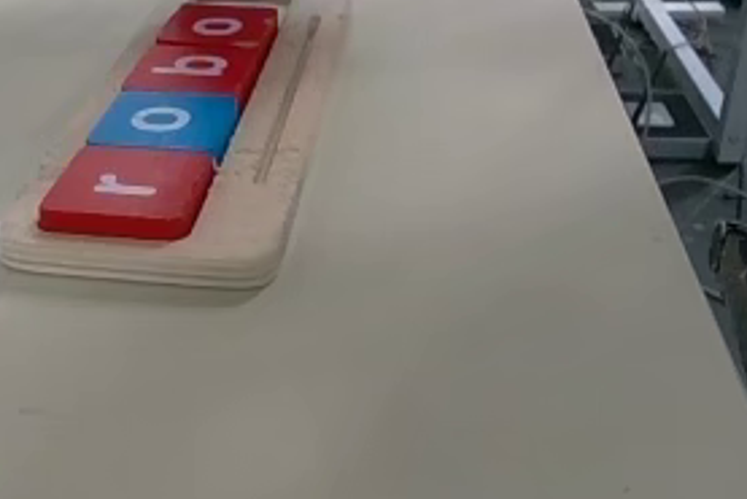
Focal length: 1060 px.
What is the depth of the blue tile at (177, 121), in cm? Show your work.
Actual size ≈ 3.0 cm
Endpoints: (106, 114), (232, 127)
Size in the image = √((232 - 106)² + (127 - 114)²) = 127 px
Distance = focal length × actual size / size in the image = 1060 × 3.0 / 127 = 25.0 cm
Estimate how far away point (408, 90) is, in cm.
28.8
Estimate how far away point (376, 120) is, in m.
0.272
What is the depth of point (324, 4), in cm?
31.9
